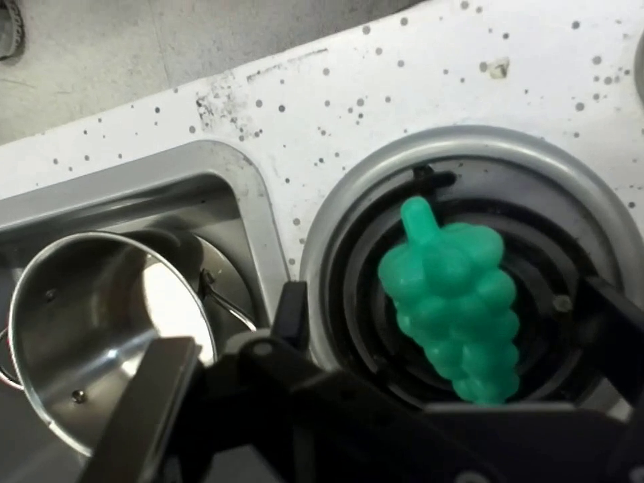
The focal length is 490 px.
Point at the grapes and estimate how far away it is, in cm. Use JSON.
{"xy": [455, 302], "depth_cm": 17.4}
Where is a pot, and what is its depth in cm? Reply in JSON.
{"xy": [90, 316], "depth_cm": 29.8}
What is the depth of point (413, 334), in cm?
18.2
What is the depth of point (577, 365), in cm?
19.0
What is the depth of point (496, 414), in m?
0.092
